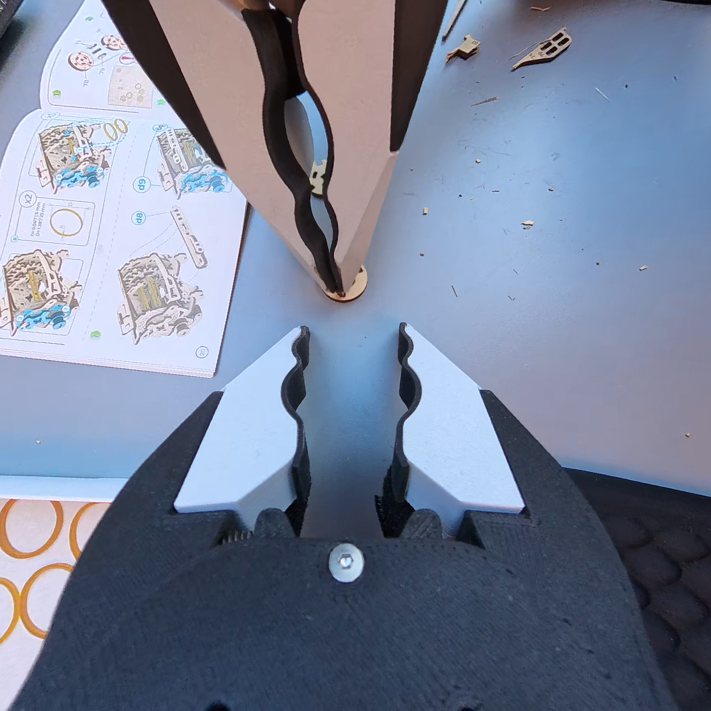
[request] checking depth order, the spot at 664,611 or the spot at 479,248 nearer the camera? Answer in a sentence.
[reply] Pretty sure it's the spot at 664,611.
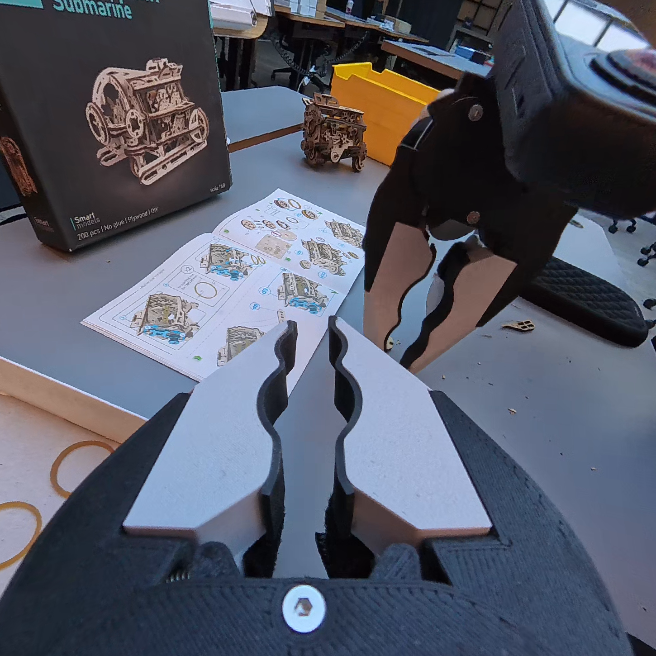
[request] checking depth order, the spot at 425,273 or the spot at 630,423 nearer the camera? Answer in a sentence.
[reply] Pretty sure it's the spot at 425,273.
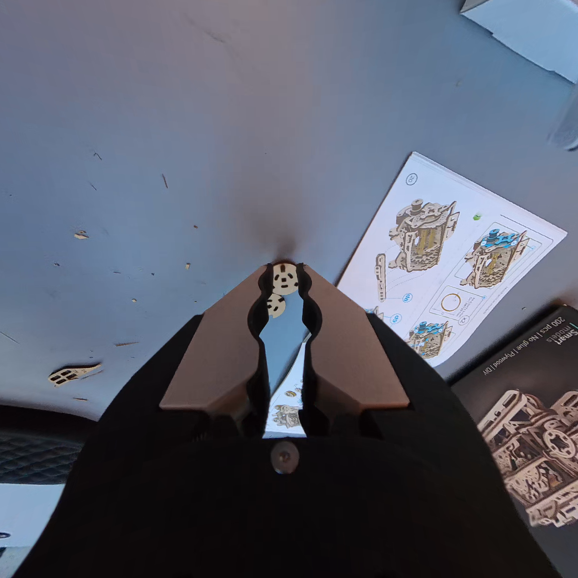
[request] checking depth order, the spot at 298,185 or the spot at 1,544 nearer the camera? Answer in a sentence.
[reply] Pretty sure it's the spot at 298,185.
